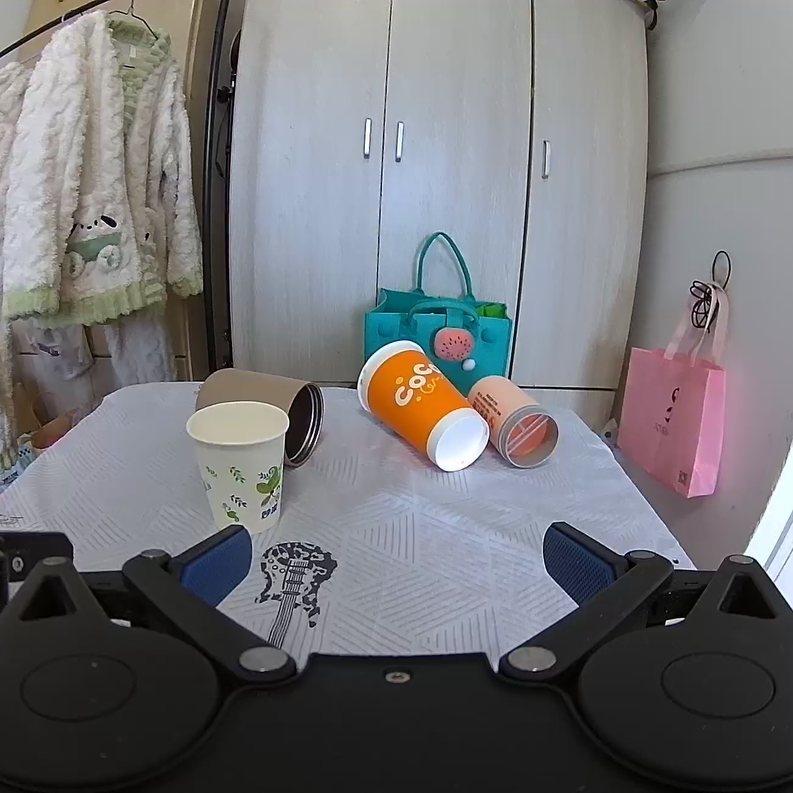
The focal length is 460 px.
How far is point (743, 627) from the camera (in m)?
0.053
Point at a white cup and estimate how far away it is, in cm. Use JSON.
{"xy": [241, 463], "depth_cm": 27.6}
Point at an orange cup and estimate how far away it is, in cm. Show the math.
Pixel: (421, 402)
Edge pixels: (395, 433), (451, 383)
Apparent span = √((451 - 395)² + (433 - 383)²) = 75 px
Real span ≈ 7.0 cm
Distance = focal length × real span / apparent span = 460 × 7.0 / 75 = 42.9 cm
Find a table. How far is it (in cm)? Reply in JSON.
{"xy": [451, 549], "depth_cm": 30.8}
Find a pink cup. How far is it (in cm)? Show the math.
Pixel: (512, 420)
Edge pixels: (490, 441), (533, 399)
Apparent span = √((533 - 490)² + (441 - 399)²) = 60 px
Real span ≈ 5.6 cm
Distance = focal length × real span / apparent span = 460 × 5.6 / 60 = 42.9 cm
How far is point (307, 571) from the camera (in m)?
0.279
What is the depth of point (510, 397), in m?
0.429
